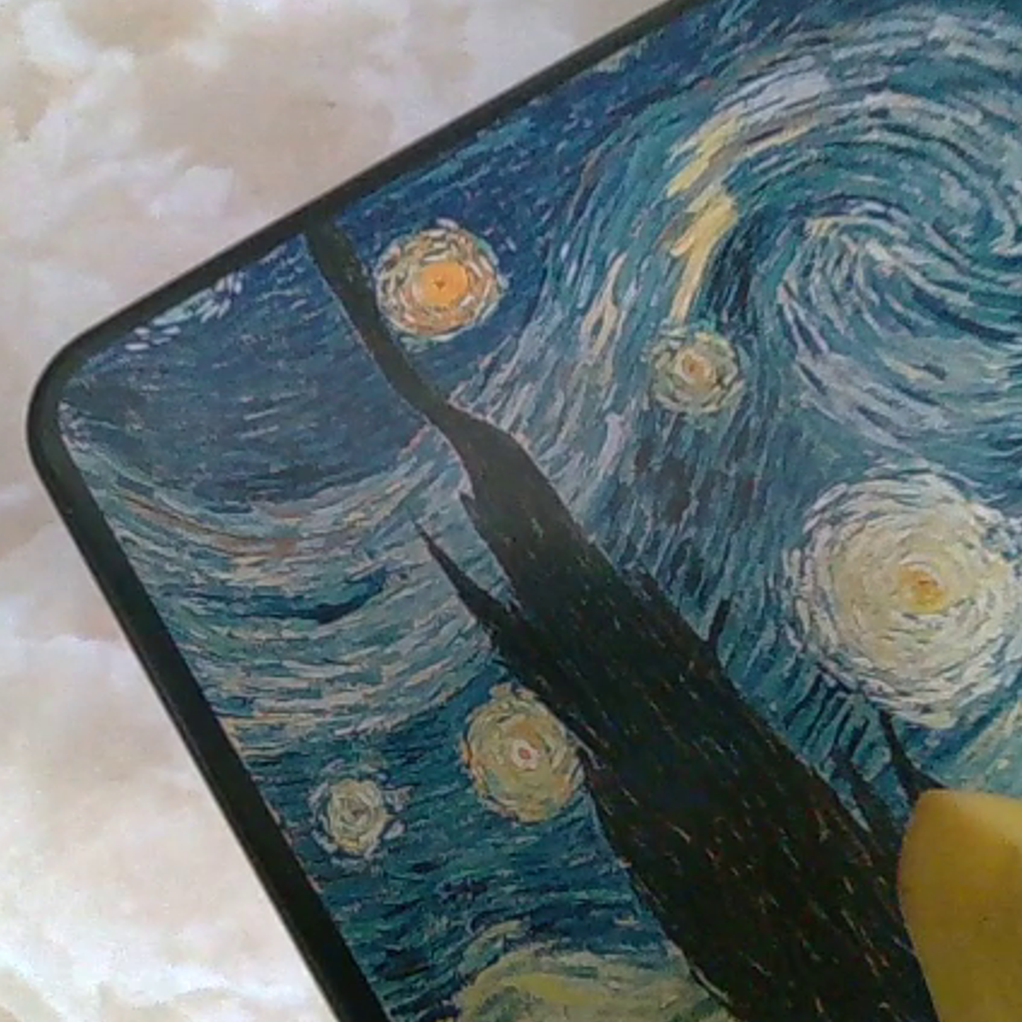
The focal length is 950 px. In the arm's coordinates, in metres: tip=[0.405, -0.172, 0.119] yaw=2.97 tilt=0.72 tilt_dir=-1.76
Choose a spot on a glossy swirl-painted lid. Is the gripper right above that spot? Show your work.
Glossy swirl-painted lid: pixel (753, 507)
Where the gripper would land: (427, 818)
Gap right in the picture ≈ 0.042 m
Gap up in the picture ≈ 0.039 m
Picture right, in the arm's axes = (cos(yaw), sin(yaw)) = (cos(2.97), sin(2.97)) = (-0.985, 0.171)
Picture up, in the arm's axes = (-sin(yaw), cos(yaw)) = (-0.171, -0.985)
Move = gap right · picture right + gap up · picture up = 0.042 · (-0.985, 0.171) + 0.039 · (-0.171, -0.985) = (-0.048, -0.031) m
Goal = tip + move = (0.405, -0.172) + (-0.048, -0.031) = (0.357, -0.203) m
Length of the move = √((-0.048)² + (-0.031)²) = 0.057 m
Lined up (within 0.02 m)? 0.057 ≥ 0.02, so no
